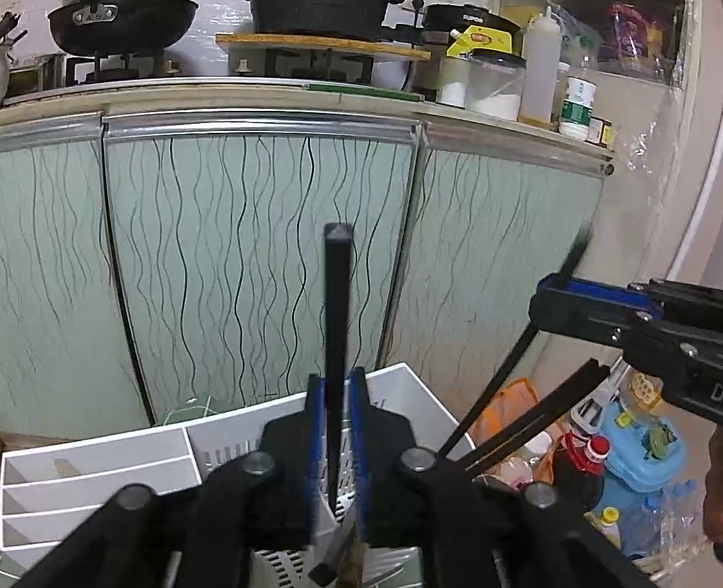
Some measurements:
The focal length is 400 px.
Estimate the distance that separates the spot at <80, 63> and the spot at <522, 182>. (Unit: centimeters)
Close to 91.1 cm.

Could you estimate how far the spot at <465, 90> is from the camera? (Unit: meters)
Roughly 0.629 m.

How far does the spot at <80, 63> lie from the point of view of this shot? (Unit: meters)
Roughly 0.571 m.

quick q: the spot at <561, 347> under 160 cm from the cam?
Yes

